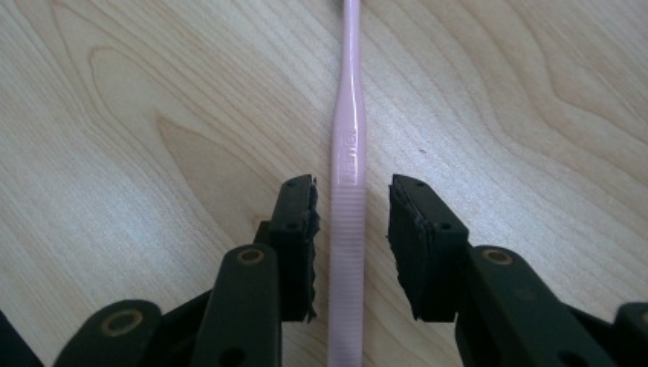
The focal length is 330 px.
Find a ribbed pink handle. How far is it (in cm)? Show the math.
Location: (344, 294)
Edge pixels: (331, 183), (363, 183)
Size in pixels = 363 - 331 = 32 px
Actual size ≈ 1.3 cm
Depth = focal length · actual size / size in pixels = 330 · 1.3 / 32 = 13.4 cm
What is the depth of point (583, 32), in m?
0.130
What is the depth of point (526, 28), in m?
0.132
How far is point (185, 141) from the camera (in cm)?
13.6
